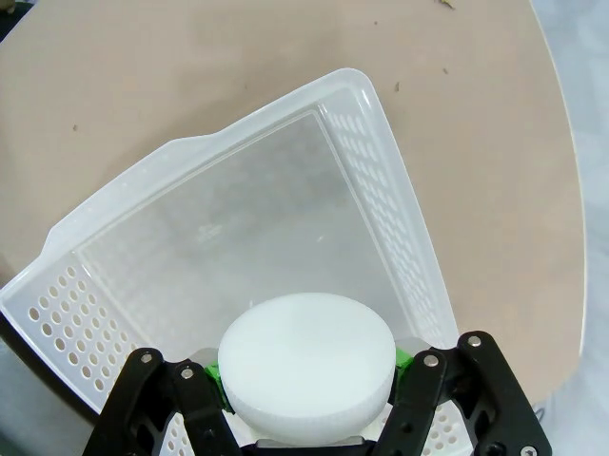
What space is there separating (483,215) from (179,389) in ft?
0.728

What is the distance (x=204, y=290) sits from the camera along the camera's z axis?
22.3cm

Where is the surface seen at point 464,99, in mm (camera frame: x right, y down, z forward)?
(101, -86, 191)

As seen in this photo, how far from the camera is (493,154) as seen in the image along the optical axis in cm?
20.7

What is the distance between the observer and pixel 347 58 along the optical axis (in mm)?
176

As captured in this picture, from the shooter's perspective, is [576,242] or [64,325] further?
[576,242]

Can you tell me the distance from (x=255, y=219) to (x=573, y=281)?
309mm

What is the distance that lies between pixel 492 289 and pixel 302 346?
21.6 cm

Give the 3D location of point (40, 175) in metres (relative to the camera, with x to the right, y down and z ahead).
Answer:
(-0.175, -0.040, 0.178)

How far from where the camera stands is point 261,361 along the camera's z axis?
0.101 meters

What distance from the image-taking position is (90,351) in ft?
0.587

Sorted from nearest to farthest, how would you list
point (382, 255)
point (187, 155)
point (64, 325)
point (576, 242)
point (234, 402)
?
point (234, 402) → point (187, 155) → point (64, 325) → point (382, 255) → point (576, 242)

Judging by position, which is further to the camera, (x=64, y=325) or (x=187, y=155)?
(x=64, y=325)

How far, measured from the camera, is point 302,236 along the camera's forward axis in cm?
21.6

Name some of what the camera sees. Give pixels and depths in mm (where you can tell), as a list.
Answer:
- white perforated plastic basket (381, 190)
- translucent milky-white conical flask (306, 342): 106 mm

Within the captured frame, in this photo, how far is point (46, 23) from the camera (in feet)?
0.456

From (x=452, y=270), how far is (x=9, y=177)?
1.083ft

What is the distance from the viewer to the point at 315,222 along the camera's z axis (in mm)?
213
